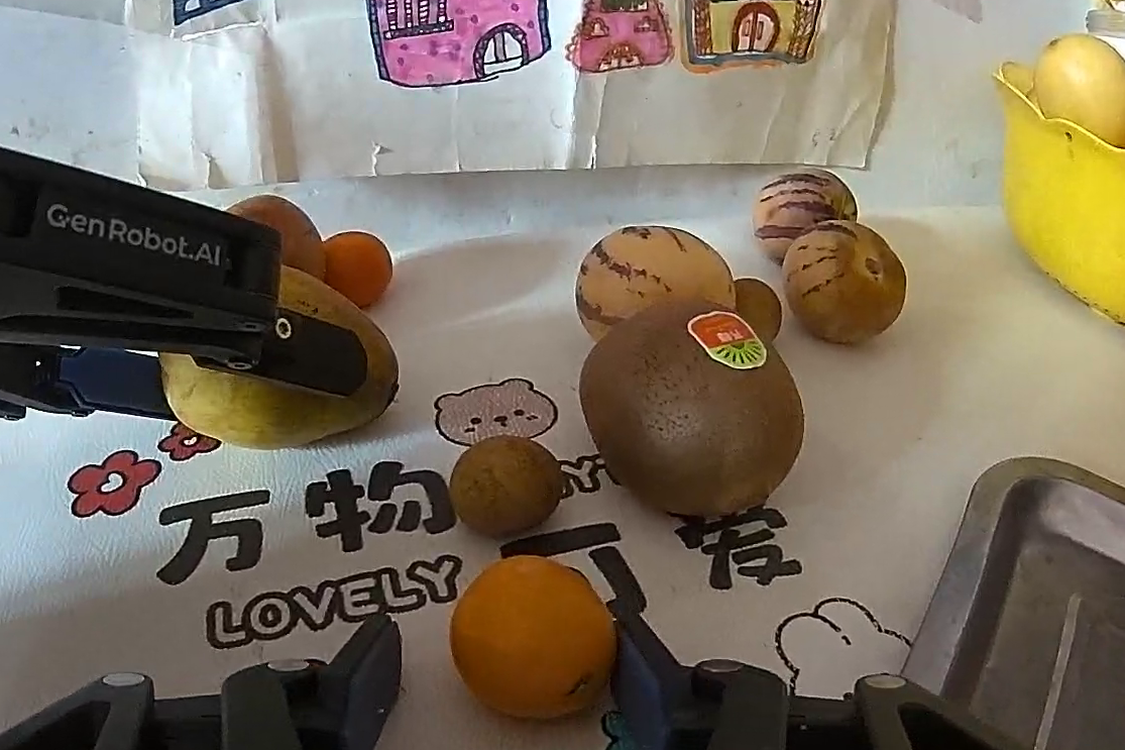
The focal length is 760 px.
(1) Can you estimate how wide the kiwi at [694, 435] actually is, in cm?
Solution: Around 5.3 centimetres
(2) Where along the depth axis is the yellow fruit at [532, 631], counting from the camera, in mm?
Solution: Around 141 millimetres
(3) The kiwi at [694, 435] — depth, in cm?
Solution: Around 17.7 centimetres
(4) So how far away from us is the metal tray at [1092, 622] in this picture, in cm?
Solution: Around 16.2 centimetres
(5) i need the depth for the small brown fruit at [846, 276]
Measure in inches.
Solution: Around 9.8 inches
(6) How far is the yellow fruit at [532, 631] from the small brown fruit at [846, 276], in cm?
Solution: Around 18.8 centimetres
